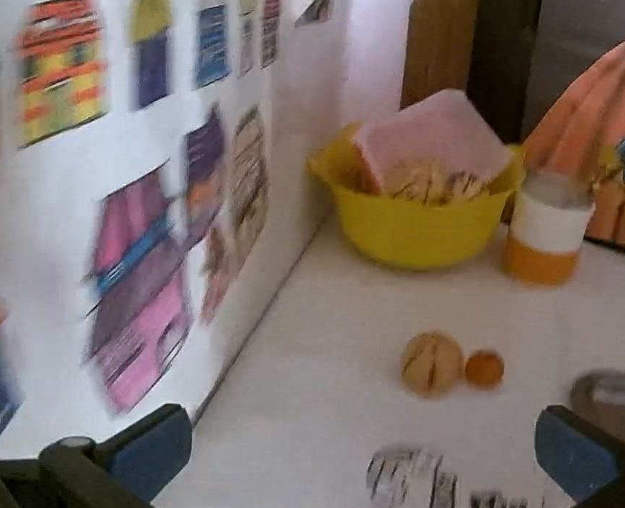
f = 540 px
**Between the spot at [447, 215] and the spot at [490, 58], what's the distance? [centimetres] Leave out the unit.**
42.7

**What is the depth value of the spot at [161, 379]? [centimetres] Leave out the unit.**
26.9

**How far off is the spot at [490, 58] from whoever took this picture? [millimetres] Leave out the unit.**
755

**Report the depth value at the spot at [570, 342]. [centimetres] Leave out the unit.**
43.6

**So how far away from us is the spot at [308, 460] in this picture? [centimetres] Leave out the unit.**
32.1

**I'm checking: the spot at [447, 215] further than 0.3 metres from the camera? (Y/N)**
Y

